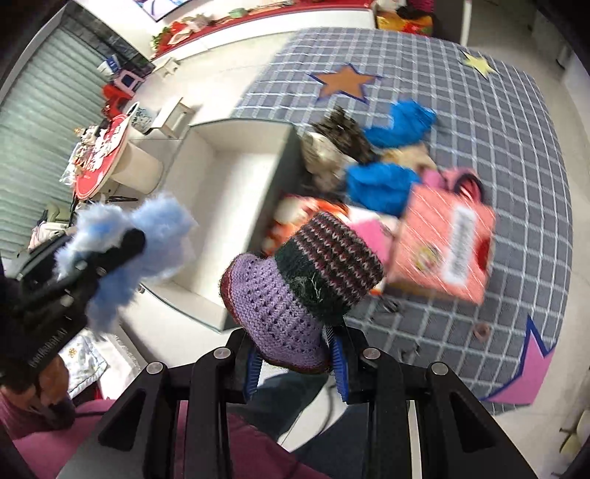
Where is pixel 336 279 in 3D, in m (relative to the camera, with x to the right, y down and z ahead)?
(0.014, 0.009, 0.078)

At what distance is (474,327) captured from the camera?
0.233m

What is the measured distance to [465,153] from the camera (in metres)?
0.273

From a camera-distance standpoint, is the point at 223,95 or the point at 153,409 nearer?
the point at 153,409

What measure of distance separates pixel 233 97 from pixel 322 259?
5.286 feet

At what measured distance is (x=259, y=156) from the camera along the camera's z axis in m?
0.378

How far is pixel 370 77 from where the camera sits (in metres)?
0.348

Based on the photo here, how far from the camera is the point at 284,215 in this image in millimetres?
278

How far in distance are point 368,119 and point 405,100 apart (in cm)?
9.4

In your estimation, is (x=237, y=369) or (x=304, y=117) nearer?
(x=237, y=369)

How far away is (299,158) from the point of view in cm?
30.4

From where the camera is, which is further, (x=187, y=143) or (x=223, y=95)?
(x=223, y=95)

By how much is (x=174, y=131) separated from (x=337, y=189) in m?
1.558

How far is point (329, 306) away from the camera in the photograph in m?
0.079

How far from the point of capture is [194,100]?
4.556 ft

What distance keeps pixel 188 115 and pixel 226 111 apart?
410 millimetres

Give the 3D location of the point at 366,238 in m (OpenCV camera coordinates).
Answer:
(0.070, -0.013, 0.224)
